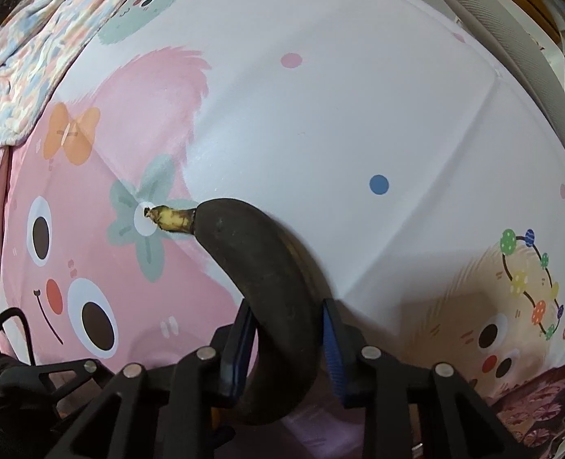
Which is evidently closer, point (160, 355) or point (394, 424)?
point (394, 424)

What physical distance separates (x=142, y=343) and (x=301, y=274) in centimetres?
12.5

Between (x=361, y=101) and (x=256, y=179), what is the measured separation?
73mm

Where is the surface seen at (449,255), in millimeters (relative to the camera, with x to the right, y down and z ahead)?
(93, 14, 117)

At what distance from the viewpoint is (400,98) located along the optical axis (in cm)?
11.8

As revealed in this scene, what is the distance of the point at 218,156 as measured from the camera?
13.0cm

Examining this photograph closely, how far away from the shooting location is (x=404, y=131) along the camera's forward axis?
11.8cm

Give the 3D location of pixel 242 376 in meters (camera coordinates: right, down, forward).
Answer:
(-0.014, 0.049, 0.073)

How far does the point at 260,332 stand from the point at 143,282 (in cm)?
8.6

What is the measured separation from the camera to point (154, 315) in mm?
137

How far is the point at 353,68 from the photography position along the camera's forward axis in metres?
0.12

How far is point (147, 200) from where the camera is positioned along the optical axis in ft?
0.45

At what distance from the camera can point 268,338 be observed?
10.0 centimetres

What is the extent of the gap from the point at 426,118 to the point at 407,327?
120 millimetres

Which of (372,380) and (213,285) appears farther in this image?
(213,285)

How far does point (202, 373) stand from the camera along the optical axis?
0.214ft

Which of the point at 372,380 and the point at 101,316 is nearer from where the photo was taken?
the point at 372,380
